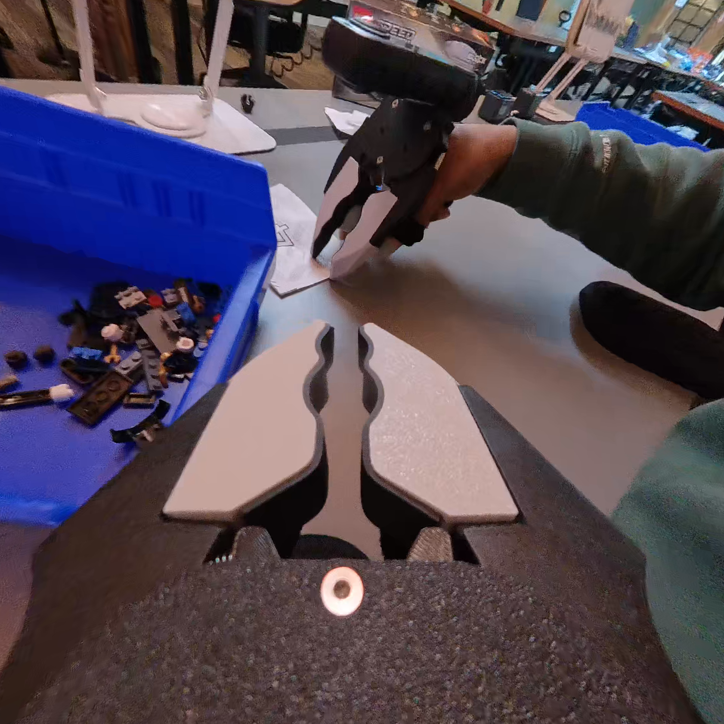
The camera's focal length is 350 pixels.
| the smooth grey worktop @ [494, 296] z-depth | 386 mm |
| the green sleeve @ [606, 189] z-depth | 298 mm |
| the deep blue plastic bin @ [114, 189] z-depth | 224 mm |
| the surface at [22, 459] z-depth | 171 mm |
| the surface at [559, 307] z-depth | 409 mm |
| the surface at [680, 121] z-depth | 2219 mm |
